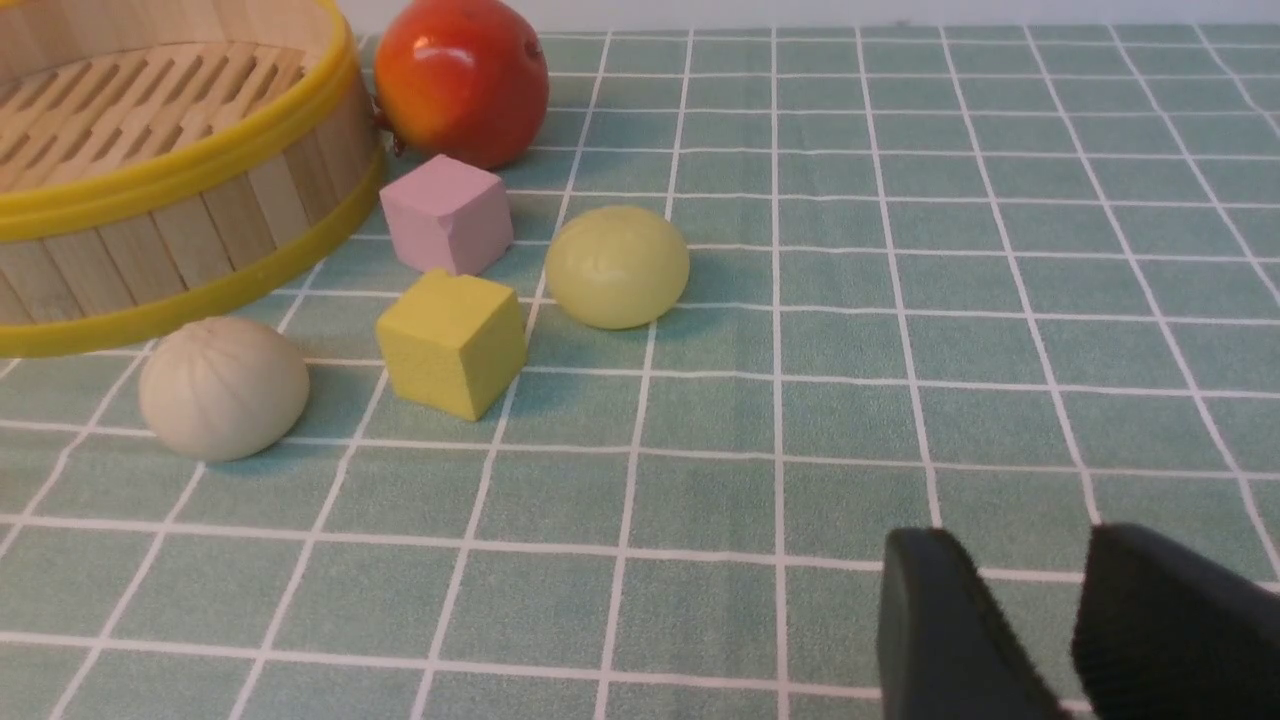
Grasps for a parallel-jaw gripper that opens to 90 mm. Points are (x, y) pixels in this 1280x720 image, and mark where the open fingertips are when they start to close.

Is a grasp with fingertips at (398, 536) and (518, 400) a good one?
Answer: No

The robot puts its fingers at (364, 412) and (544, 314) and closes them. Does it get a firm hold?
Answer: Yes

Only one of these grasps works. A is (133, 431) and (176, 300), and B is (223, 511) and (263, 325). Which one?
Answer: B

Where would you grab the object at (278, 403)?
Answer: [[107, 460], [356, 361]]

